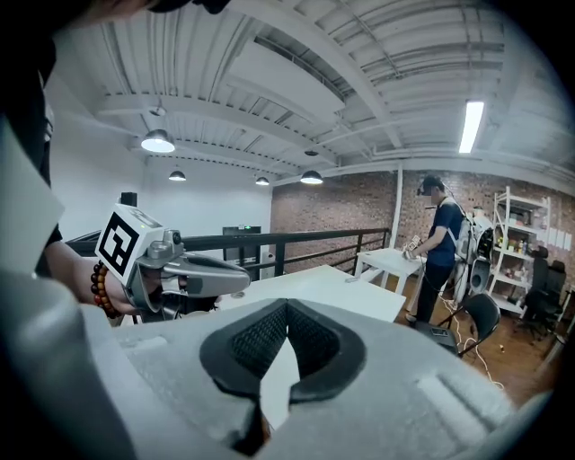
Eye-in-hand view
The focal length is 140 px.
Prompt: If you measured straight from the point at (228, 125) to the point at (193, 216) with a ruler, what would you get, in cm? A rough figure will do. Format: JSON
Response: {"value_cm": 419}

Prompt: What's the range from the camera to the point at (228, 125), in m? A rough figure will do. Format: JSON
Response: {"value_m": 2.57}

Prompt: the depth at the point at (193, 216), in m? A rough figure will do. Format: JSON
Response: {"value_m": 5.17}

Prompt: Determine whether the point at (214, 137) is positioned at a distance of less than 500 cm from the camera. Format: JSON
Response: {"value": true}

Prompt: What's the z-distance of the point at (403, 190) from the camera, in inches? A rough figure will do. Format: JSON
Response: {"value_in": 102}

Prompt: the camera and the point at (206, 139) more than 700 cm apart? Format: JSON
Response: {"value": false}

